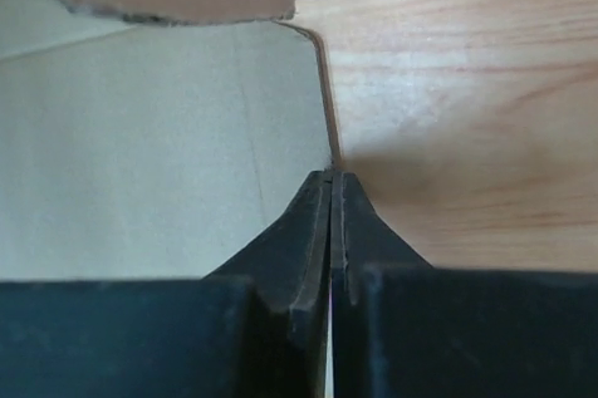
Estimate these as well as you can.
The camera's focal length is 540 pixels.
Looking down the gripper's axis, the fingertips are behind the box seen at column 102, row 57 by 0.056m.
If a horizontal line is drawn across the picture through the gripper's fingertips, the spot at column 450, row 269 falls below it.
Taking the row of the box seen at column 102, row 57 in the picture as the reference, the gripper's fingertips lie below it.
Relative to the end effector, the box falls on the left.
